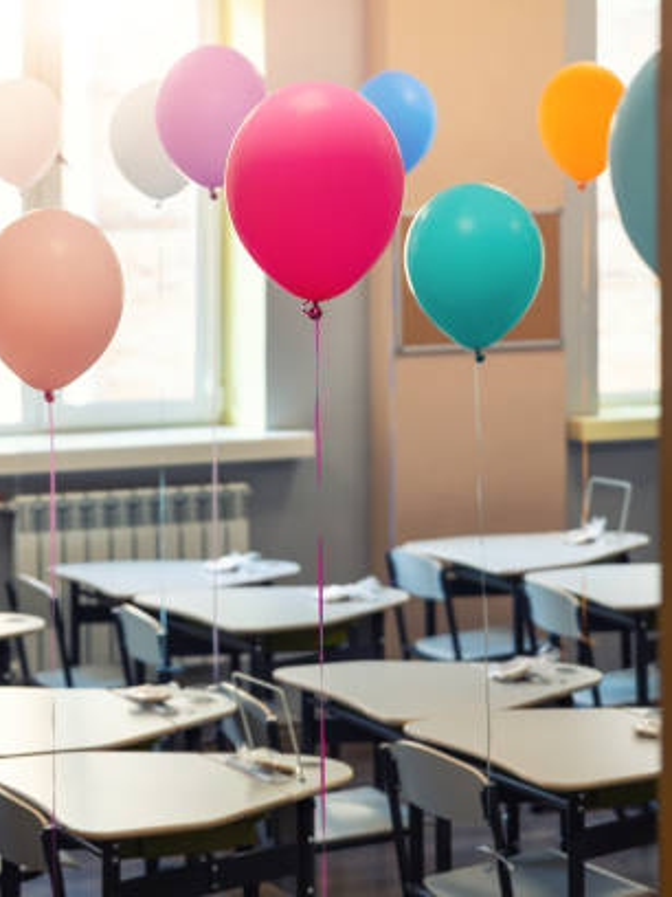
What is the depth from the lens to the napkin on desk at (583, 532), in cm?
678.5
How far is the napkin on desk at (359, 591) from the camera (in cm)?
585.9
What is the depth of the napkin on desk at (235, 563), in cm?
643.4
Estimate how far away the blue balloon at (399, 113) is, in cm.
571.5
